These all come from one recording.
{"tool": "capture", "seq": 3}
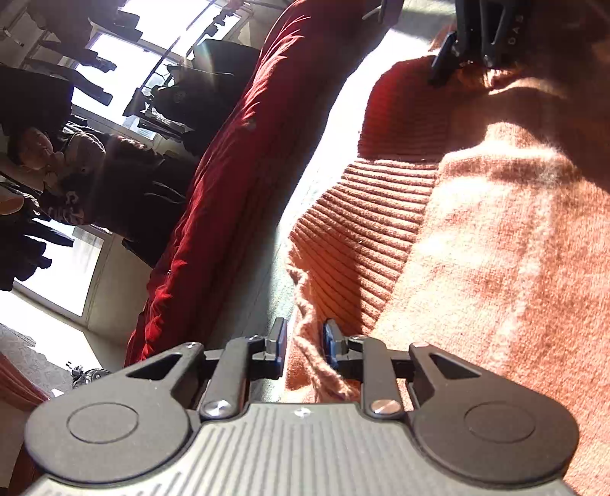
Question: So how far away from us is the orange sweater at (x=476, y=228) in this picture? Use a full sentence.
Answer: Along the camera's viewing axis, the orange sweater at (x=476, y=228) is 12.7 cm out.

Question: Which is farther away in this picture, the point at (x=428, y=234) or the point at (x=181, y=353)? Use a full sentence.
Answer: Of the pair the point at (x=428, y=234) and the point at (x=181, y=353), the one farther out is the point at (x=428, y=234).

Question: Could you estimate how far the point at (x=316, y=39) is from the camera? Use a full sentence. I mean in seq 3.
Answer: Relative to the camera, the point at (x=316, y=39) sits at a depth of 55.0 cm.

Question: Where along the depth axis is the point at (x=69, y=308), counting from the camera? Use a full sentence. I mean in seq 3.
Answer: The distance from the camera to the point at (x=69, y=308) is 180.9 cm.

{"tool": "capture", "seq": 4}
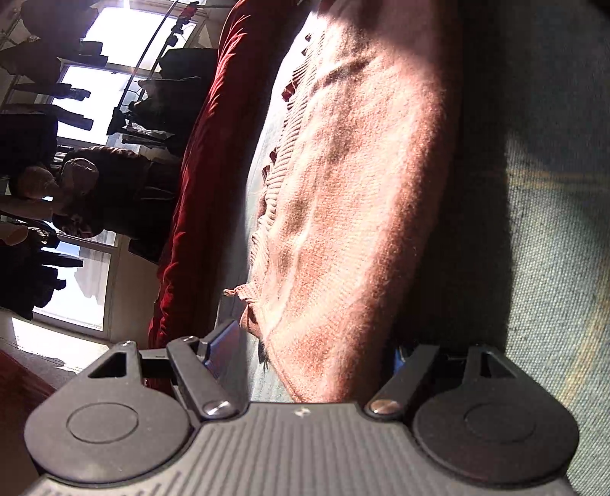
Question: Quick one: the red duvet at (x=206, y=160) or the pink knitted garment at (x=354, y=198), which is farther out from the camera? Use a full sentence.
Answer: Of the pink knitted garment at (x=354, y=198) and the red duvet at (x=206, y=160), the one sitting further away is the red duvet.

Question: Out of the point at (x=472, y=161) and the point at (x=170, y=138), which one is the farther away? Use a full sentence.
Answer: As for the point at (x=472, y=161) and the point at (x=170, y=138), the farther away is the point at (x=170, y=138).

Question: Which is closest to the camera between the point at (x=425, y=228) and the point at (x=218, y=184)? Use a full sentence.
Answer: Between the point at (x=425, y=228) and the point at (x=218, y=184), the one closer to the camera is the point at (x=425, y=228).

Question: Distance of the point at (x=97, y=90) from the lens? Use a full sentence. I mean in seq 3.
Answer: The camera is separated from the point at (x=97, y=90) by 125.2 cm.

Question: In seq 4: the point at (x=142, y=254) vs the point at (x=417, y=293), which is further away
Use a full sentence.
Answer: Between the point at (x=142, y=254) and the point at (x=417, y=293), the one lying at greater depth is the point at (x=142, y=254).

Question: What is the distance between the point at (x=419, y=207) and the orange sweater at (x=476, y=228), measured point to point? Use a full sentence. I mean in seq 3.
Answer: From the point at (x=419, y=207) to the orange sweater at (x=476, y=228) it is 4.7 cm.

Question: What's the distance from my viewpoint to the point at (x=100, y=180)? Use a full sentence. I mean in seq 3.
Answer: The scene depth at the point at (x=100, y=180) is 82.7 cm.

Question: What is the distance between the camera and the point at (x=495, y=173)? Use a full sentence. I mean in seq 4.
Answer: Looking through the camera, the point at (x=495, y=173) is about 9.9 cm away.

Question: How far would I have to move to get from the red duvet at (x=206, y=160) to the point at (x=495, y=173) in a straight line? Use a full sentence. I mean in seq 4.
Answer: The actual distance between the red duvet at (x=206, y=160) and the point at (x=495, y=173) is close to 67.0 cm.

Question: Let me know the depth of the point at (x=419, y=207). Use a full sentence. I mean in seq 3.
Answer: Looking through the camera, the point at (x=419, y=207) is about 16.8 cm away.

